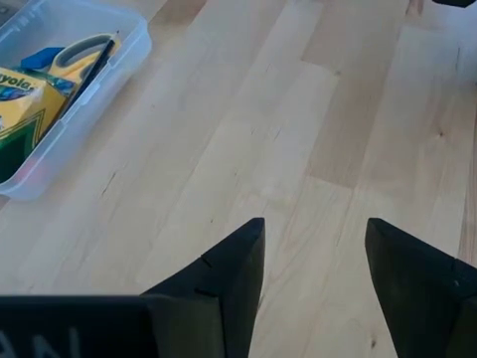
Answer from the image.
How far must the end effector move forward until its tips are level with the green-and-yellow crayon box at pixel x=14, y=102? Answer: Approx. 19.1 cm
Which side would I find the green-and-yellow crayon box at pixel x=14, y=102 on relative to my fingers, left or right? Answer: Left
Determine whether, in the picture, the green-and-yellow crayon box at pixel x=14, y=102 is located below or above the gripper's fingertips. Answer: Above
